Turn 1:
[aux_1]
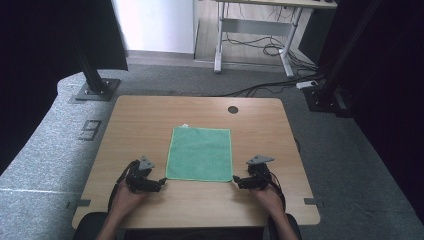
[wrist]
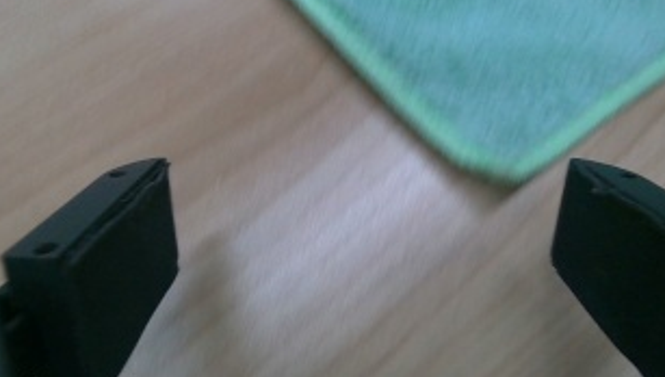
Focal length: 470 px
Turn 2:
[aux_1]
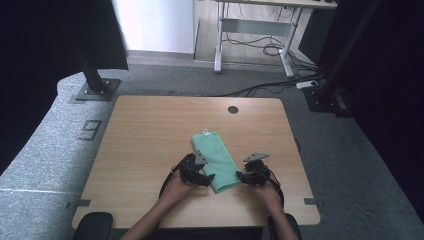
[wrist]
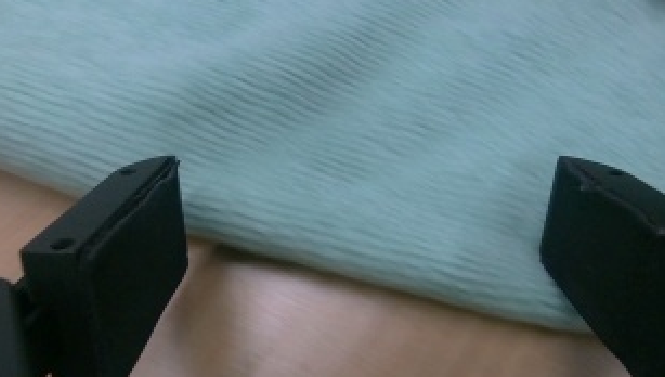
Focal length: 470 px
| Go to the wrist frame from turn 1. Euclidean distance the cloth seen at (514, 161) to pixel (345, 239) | 4.8 cm. |
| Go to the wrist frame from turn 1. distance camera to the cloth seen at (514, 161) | 12.0 cm. |
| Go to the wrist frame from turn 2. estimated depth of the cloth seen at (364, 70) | 12.8 cm. |
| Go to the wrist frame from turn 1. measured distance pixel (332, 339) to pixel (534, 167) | 6.6 cm. |
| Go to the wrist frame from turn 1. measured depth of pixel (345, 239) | 11.3 cm. |
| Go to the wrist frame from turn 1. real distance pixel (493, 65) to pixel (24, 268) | 12.0 cm. |
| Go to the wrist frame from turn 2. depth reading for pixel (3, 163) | 11.5 cm. |
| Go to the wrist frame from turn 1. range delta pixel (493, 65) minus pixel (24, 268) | 7.0 cm. |
